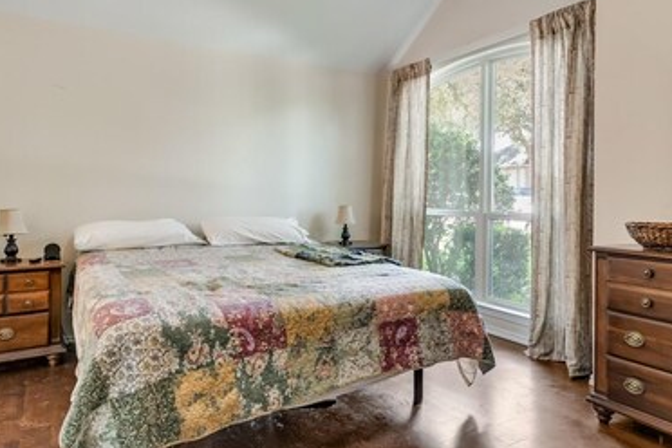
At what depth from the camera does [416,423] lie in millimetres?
2492

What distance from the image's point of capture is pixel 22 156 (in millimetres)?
3299

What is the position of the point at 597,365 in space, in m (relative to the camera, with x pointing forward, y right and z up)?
(2.54, 1.32, -0.70)

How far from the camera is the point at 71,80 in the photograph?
3.43 meters

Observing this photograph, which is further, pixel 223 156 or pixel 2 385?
pixel 223 156

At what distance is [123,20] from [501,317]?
3900 mm

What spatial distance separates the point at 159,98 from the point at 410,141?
92.1 inches

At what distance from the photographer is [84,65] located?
3.46m

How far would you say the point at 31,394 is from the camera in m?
2.67

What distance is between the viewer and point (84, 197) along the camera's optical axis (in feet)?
11.6

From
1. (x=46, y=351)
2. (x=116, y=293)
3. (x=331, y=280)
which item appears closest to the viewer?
(x=116, y=293)

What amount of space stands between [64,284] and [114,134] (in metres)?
1.21

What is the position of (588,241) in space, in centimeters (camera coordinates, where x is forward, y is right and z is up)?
(319, 164, -9)

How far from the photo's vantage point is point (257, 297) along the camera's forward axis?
2.06m

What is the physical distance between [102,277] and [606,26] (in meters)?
3.22

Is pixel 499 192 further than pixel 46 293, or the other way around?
pixel 499 192

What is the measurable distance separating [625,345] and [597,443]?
18.5 inches

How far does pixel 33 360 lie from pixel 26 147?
1522mm

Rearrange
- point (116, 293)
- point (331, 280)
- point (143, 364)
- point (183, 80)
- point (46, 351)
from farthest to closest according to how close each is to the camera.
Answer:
point (183, 80) > point (46, 351) > point (331, 280) > point (116, 293) > point (143, 364)

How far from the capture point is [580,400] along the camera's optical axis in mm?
2839

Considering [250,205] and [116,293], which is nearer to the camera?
[116,293]

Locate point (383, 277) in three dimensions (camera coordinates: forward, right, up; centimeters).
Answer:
(259, 25, -27)

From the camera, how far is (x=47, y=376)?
9.62 feet
